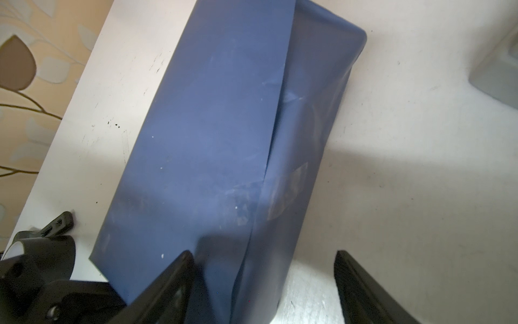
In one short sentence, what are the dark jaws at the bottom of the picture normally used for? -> They are used for gripping and picking up objects.
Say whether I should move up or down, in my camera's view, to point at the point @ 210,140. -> Up
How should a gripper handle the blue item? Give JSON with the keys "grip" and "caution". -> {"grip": "close gently across its narrow side", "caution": "avoid squeezing hard enough to crease or mark the surface"}
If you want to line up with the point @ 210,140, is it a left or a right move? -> Left
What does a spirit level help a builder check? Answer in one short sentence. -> It helps check whether a surface is perfectly horizontal or vertical.
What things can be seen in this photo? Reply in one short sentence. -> A folded blue item with a smooth surface, a pale tabletop, dark gripper parts, a grey object at the right edge and a leaf-patterned surface in the corner.
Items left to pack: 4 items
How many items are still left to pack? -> 4 items
